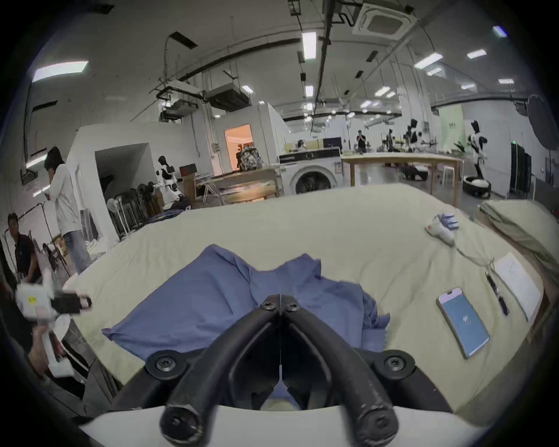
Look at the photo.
(1) Camera distance of the spot at (x=243, y=207) (m)?
Solution: About 1.010 meters.
(2) Camera distance of the spot at (x=282, y=259) (m)?
Solution: About 0.455 meters.
(3) Camera distance of the spot at (x=193, y=175) (m)?
Solution: About 4.881 meters.
